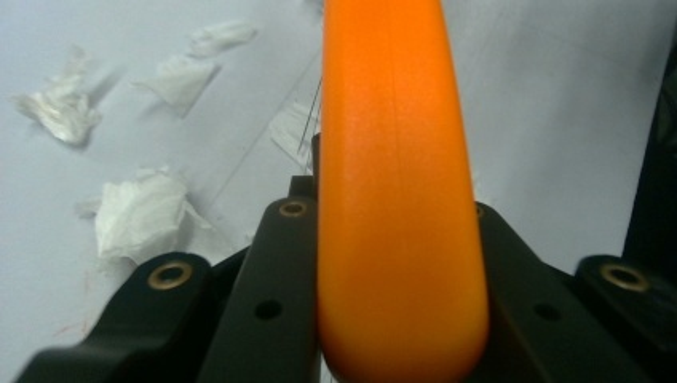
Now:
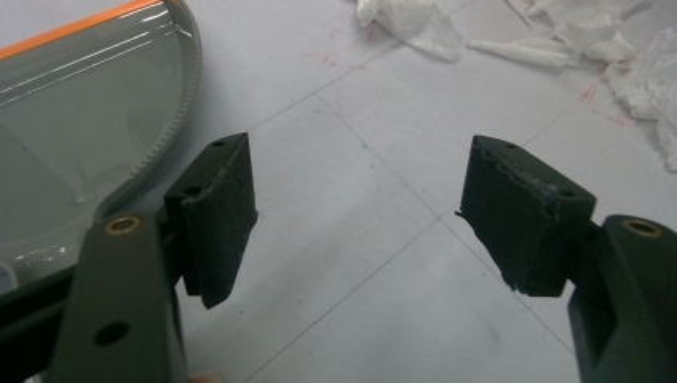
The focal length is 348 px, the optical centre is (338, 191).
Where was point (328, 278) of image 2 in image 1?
out of view
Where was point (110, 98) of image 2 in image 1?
out of view
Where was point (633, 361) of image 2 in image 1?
on the gripper
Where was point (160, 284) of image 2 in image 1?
on the gripper
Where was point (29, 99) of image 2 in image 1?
out of view
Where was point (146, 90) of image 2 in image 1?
out of view
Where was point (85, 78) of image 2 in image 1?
out of view
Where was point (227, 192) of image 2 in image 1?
on the gripper
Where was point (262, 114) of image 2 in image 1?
out of view
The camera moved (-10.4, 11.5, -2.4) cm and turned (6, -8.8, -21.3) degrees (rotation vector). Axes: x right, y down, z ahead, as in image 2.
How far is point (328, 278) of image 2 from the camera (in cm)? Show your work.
Same point in image 1: out of view, so can't triangulate
Estimated depth ≈ 14.4 cm
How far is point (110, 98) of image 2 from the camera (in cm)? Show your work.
Same point in image 1: out of view, so can't triangulate
Estimated depth ≈ 18.1 cm
